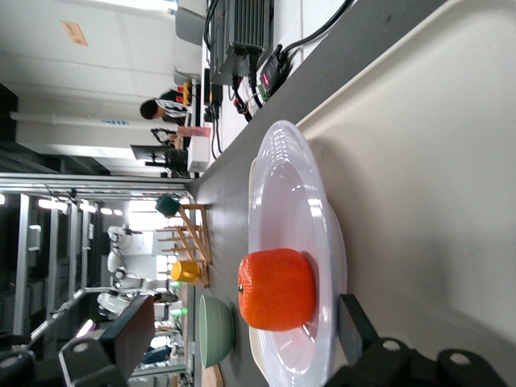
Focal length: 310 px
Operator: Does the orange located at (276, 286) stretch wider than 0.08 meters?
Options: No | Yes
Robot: No
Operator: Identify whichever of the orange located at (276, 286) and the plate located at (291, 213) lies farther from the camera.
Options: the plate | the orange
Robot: the plate
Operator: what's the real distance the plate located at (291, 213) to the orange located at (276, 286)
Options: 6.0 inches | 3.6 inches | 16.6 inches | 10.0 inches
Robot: 3.6 inches
